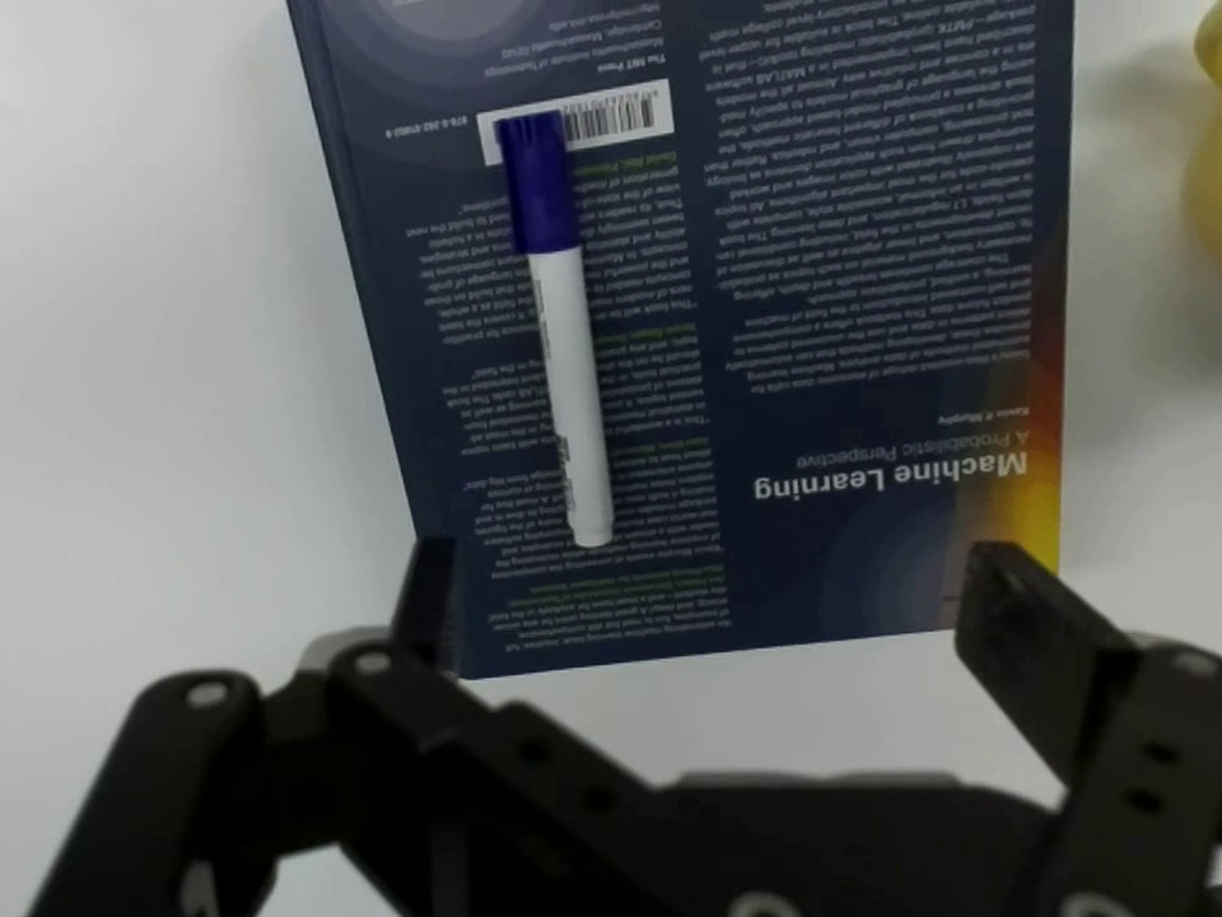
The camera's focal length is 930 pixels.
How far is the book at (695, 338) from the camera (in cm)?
28.0
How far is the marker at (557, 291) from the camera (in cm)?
28.2
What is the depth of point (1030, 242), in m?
0.269
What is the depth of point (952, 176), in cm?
26.4
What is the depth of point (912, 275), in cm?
27.5
